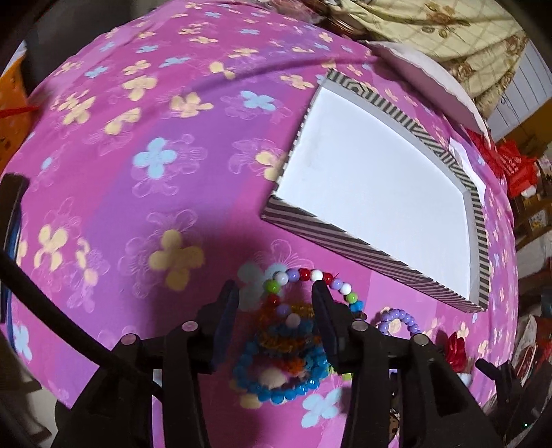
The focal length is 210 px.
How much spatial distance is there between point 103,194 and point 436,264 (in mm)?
352

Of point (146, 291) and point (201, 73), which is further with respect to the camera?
point (201, 73)

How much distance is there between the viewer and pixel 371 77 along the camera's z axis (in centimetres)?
32.4

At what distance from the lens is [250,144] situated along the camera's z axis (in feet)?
0.581

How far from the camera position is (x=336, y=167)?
0.195 meters

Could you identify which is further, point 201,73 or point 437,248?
point 437,248

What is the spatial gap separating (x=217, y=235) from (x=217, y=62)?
0.214 m

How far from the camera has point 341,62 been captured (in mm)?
296

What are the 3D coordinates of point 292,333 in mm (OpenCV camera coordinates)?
(10, 65, 124)

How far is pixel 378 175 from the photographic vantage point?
0.693 ft

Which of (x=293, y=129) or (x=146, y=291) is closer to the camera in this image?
(x=146, y=291)

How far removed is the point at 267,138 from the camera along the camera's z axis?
7.32 inches

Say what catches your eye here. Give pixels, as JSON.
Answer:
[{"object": "cream patterned cloth", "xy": [431, 27]}, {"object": "orange basket", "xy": [10, 114]}]

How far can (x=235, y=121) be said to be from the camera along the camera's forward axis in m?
0.182

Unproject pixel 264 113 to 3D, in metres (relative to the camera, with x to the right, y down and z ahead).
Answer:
(-0.012, -0.123, 0.196)

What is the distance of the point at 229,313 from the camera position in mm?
91

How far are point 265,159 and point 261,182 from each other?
0.025m

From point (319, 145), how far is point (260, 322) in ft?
0.555
